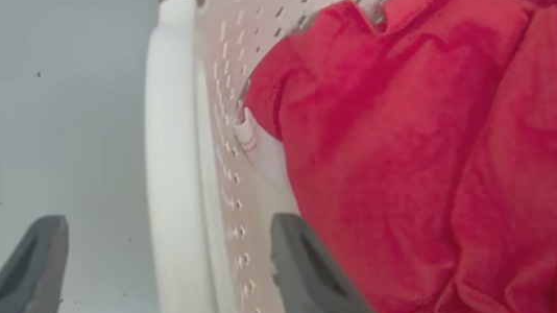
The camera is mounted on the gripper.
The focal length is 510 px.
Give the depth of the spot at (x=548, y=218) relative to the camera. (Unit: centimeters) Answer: Approximately 20.7 centimeters.
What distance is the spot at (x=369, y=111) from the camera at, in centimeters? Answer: Approximately 23.1 centimeters.
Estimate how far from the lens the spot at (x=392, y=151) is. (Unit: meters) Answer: Approximately 0.229 meters.
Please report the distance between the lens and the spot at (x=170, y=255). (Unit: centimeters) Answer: Approximately 9.7 centimeters.
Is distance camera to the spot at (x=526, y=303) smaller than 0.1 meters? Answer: No.
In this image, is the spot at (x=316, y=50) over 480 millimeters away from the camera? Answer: No.
